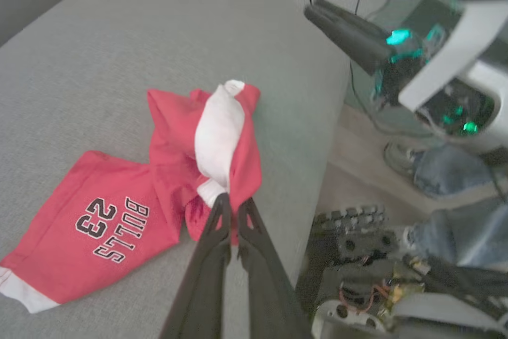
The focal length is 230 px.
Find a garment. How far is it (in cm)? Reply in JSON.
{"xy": [107, 221], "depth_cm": 22.4}
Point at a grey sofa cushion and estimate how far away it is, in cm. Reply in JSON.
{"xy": [48, 104], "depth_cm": 28.2}
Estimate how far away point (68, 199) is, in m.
0.234
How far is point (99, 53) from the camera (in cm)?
33.1
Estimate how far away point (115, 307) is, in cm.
21.5
